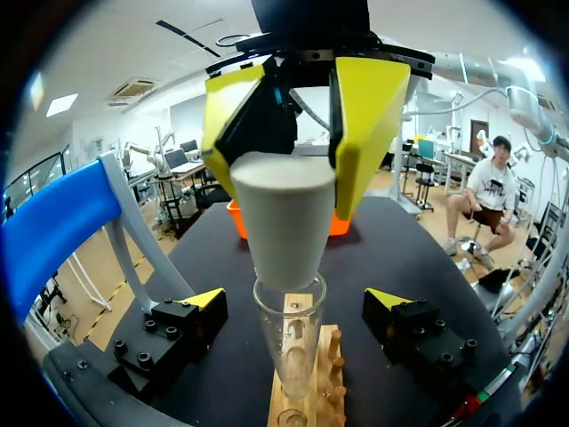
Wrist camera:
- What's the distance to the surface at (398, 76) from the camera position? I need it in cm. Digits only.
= 6.3
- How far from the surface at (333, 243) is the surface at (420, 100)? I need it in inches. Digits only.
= 245.1
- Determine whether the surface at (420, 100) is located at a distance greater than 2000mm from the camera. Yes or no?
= Yes.
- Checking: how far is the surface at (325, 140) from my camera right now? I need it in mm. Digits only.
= 2493
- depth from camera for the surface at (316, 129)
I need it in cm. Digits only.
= 453.3
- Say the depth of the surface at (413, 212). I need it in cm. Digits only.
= 193.6
